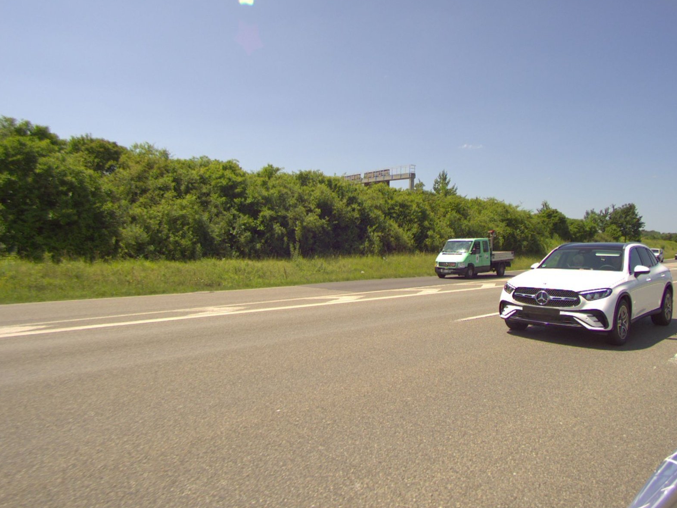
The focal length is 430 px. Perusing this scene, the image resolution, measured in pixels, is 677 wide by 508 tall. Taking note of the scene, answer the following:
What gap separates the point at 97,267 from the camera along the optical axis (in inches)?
657

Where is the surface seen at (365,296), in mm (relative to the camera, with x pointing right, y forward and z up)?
(828, 13171, -1255)

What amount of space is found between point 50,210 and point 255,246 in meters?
9.74

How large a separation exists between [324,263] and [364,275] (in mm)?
3298

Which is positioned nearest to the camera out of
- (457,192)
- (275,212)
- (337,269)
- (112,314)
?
(112,314)

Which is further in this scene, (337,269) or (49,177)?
(337,269)

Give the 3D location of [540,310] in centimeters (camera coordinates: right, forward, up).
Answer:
(343, 732, -93)

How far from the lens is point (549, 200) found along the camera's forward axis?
230ft

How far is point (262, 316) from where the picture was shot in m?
9.27

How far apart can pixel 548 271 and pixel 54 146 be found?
2141 cm

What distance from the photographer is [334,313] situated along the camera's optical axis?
9.74m

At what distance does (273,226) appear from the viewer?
24.3 metres

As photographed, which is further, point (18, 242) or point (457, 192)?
point (457, 192)

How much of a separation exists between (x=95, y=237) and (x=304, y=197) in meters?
12.7

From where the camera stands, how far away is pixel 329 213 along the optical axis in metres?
28.7

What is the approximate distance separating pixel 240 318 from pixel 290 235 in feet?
56.4

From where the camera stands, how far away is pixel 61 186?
58.9ft

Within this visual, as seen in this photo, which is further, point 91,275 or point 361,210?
point 361,210

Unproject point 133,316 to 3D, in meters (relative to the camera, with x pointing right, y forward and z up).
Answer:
(-4.45, 9.27, -1.29)

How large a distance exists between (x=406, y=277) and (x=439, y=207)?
68.5 ft

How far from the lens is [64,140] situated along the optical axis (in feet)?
73.4

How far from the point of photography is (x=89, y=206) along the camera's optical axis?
18581 millimetres

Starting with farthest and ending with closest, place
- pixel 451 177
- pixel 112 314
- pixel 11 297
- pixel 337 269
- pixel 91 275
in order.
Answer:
pixel 451 177
pixel 337 269
pixel 91 275
pixel 11 297
pixel 112 314
